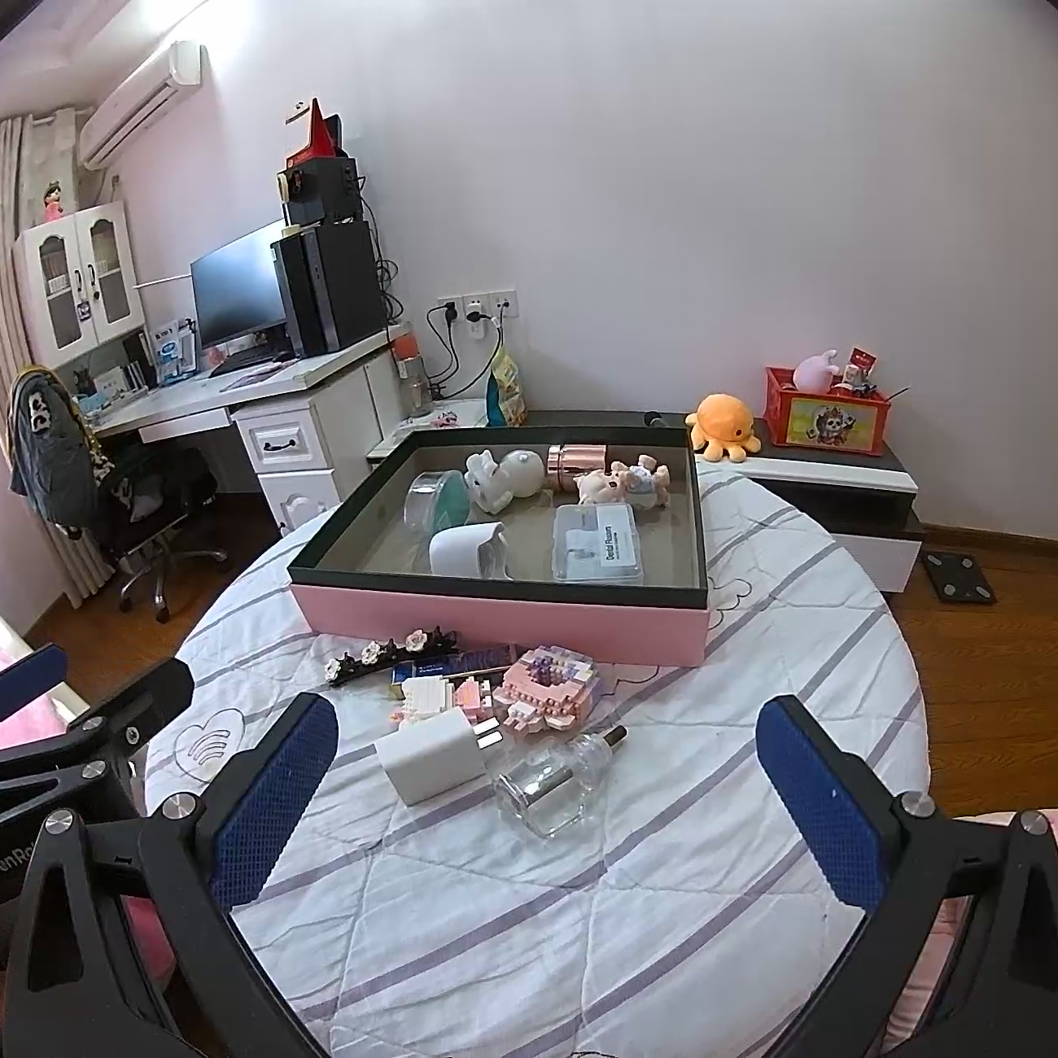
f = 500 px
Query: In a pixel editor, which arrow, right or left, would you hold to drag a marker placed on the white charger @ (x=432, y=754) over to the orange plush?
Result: right
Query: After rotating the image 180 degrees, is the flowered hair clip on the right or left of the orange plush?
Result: right
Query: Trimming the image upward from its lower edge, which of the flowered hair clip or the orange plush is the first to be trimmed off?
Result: the flowered hair clip
